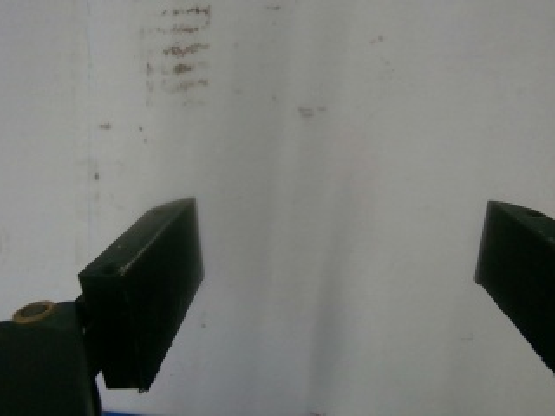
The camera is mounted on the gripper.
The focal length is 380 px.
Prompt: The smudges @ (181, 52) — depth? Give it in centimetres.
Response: 23.3 centimetres.

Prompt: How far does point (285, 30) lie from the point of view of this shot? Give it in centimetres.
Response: 22.4 centimetres.

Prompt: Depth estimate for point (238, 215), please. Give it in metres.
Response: 0.233 metres.

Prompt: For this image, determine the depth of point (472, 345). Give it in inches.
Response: 8.5 inches.

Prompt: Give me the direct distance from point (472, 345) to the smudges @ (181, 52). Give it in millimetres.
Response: 249 millimetres.

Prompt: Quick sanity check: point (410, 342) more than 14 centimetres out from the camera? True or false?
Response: True.

